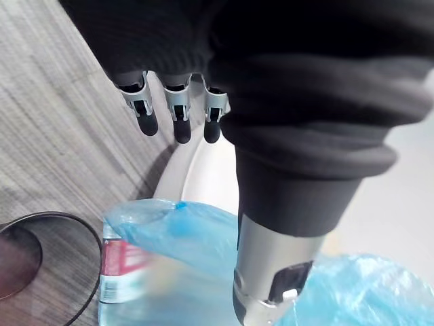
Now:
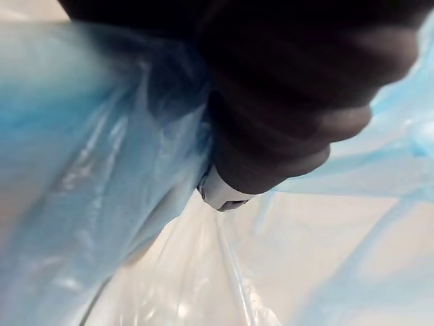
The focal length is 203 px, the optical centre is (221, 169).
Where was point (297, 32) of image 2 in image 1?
on the gripper
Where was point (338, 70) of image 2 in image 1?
on the gripper
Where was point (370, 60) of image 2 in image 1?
on the gripper
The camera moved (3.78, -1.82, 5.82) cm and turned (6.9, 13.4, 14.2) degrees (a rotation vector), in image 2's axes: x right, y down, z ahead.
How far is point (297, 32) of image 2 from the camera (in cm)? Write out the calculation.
Same point in image 1: it moves with the camera, so can't triangulate
Depth by eye ≈ 4.3 cm
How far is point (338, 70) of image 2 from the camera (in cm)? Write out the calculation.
Same point in image 1: it moves with the camera, so can't triangulate
Depth by eye ≈ 4.6 cm
